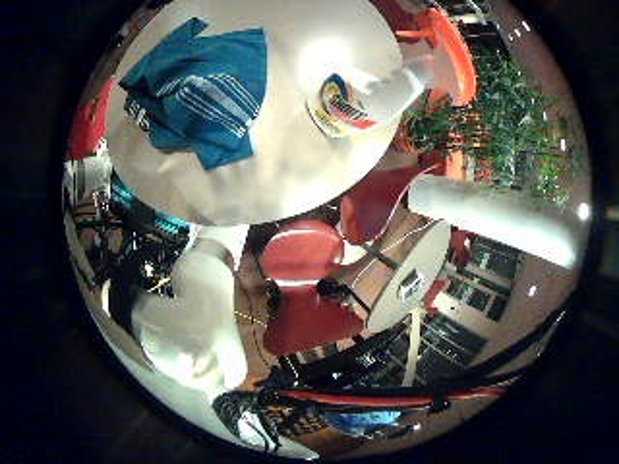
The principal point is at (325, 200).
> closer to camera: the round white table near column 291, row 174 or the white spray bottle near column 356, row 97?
The white spray bottle.
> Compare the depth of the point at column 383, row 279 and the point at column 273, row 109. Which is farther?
The point at column 383, row 279.
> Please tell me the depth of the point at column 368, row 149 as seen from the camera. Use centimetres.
~36.6 centimeters.
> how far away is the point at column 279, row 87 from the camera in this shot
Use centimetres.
~24.5 centimeters.
